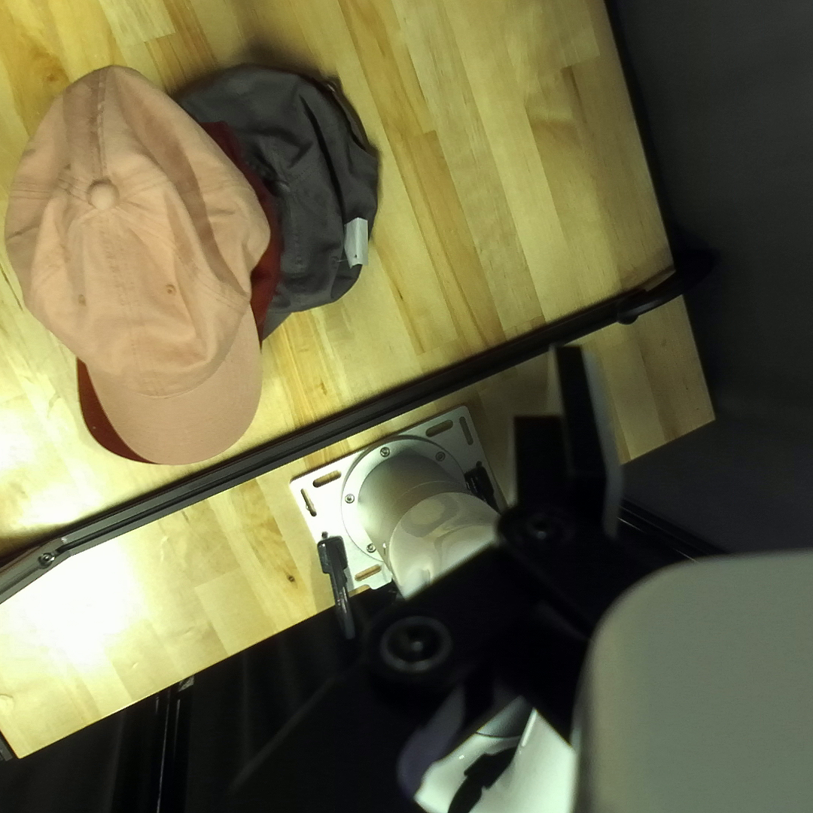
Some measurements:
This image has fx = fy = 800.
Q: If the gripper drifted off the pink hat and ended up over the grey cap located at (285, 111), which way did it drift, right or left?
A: right
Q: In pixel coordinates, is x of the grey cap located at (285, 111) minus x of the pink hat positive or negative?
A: positive
